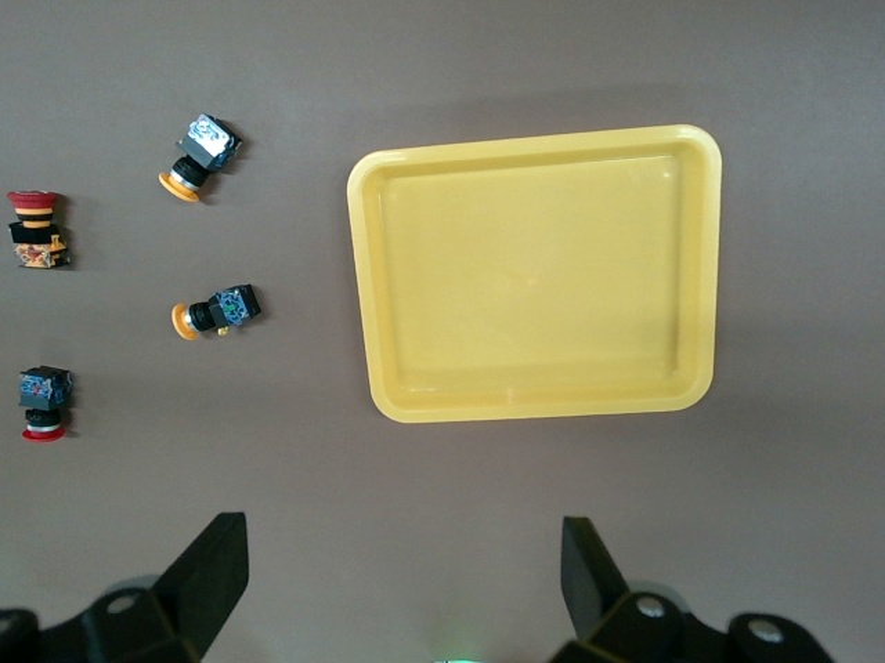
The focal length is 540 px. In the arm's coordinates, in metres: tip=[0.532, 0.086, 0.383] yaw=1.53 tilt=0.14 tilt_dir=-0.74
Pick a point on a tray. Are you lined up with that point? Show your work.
Tray: pixel (535, 272)
Where the gripper would land: (465, 308)
Gap right in the image: about 0.070 m
Gap up in the image: about 0.036 m
Image right, in the arm's axes = (cos(yaw), sin(yaw)) = (cos(1.53), sin(1.53)) = (0.041, 0.999)
Image up, in the arm's axes = (-sin(yaw), cos(yaw)) = (-0.999, 0.041)
Move = gap right * image right + gap up * image up = 0.070 * (0.041, 0.999) + 0.036 * (-0.999, 0.041) = (-0.033, 0.071) m
New position = tip + move = (0.532, 0.086) + (-0.033, 0.071) = (0.499, 0.157) m
Distance to move = sqrt((-0.033)^2 + 0.071^2) = 0.078 m
Lined up (within 0.02 m)? 0.078 >= 0.02, so no
